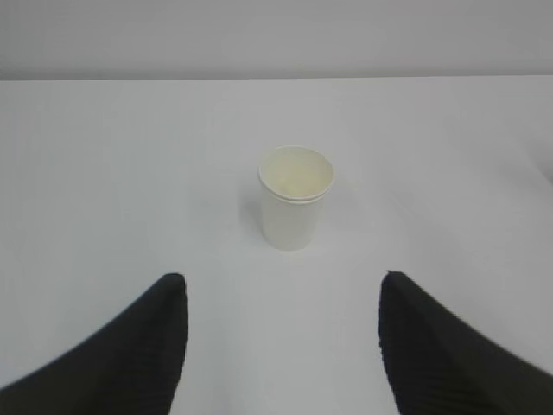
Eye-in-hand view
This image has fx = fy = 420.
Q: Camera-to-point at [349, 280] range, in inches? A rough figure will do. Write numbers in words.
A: sixteen inches
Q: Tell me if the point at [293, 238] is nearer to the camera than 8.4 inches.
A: no
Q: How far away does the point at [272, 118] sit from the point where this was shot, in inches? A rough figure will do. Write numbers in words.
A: twenty-three inches
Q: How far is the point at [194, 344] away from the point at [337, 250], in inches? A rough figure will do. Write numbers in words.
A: seven inches
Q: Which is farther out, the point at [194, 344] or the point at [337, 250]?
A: the point at [337, 250]
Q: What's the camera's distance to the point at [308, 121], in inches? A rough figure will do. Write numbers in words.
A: twenty-three inches
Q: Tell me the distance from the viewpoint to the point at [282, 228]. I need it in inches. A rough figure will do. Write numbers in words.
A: sixteen inches
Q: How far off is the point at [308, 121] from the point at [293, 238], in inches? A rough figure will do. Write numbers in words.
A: nine inches
